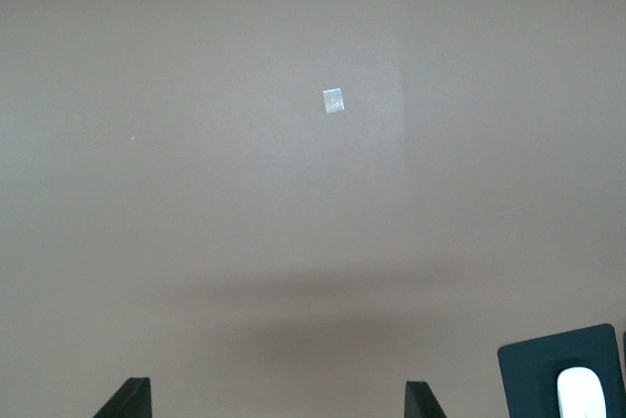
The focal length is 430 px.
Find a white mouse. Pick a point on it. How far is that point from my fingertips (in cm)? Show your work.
Where the fingertips would meet: at (279, 390), depth ~ 16.4 cm
White mouse: at (579, 404), depth ~ 58.2 cm
Ahead = object depth - fingertip depth = 58.2 - 16.4 = 41.8 cm
Right of the fingertips ~ 38.4 cm
Down from the fingertips ~ 17.9 cm
Straight-line distance = sqrt(ahead**2 + right**2 + down**2) = sqrt(41.8**2 + 38.4**2 + 17.9**2) = 59.5 cm
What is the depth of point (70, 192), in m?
0.601
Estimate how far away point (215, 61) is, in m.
0.573
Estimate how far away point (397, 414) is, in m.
0.616
